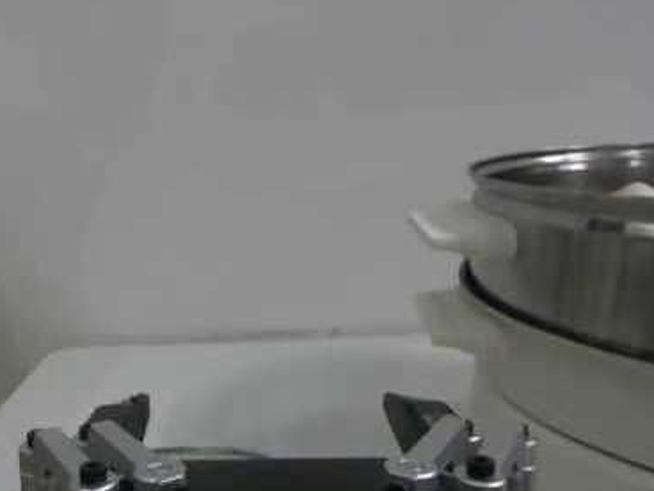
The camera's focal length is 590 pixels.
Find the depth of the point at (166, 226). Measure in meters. 0.65 m
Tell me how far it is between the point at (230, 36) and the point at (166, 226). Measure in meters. 0.22 m
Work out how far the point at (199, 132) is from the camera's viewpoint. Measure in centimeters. 63 cm
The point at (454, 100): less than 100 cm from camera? yes
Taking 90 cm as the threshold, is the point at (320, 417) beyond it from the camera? no
